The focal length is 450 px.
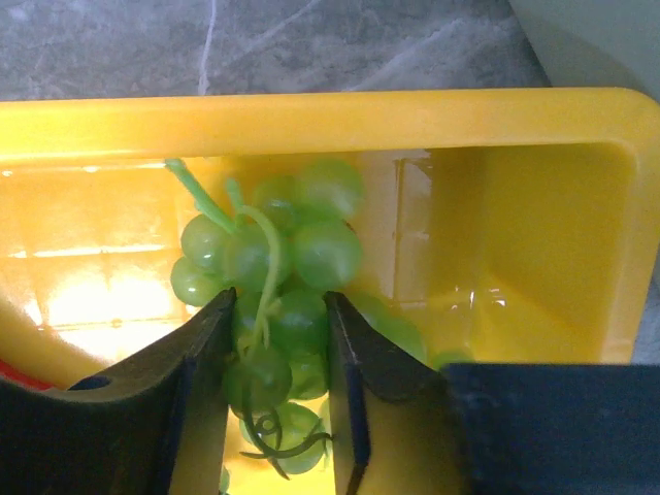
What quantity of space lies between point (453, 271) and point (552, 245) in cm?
4.6

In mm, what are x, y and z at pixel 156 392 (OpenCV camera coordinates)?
(-26, 22, 66)

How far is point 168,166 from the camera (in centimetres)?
13.4

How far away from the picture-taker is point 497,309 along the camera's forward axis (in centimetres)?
16.4

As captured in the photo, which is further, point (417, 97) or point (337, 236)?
point (337, 236)

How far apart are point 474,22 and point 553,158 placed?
0.06 metres

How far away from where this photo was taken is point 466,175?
163 mm

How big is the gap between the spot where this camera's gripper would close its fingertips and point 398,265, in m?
0.05

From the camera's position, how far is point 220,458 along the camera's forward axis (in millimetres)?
115

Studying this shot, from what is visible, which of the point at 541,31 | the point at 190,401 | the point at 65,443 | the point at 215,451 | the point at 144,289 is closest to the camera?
the point at 65,443

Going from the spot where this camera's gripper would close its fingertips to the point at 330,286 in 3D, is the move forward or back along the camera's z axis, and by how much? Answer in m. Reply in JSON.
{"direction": "back", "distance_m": 0.019}

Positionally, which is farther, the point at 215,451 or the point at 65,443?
the point at 215,451

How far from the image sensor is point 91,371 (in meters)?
0.16

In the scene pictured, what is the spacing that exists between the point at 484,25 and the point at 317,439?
5.57 inches

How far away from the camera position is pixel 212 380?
4.14 inches

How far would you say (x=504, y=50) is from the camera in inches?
6.04

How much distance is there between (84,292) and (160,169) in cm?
5.2

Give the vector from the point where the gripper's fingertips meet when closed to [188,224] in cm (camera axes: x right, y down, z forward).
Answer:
(-3.3, -2.6, 0.2)

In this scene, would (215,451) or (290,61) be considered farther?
(290,61)

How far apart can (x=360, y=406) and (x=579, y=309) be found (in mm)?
81

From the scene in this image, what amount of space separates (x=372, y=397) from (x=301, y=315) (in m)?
0.06

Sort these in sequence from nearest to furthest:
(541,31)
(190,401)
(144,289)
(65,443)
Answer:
(65,443), (190,401), (541,31), (144,289)

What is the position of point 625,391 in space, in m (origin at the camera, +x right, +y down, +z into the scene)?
(0.022, 0.011, 0.034)

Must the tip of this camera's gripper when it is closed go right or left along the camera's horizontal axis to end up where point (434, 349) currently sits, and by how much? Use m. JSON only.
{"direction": "right", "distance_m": 0.058}

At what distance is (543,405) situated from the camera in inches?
1.30

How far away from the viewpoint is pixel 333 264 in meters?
0.13

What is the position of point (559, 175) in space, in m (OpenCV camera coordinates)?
(0.063, -0.020, 0.127)
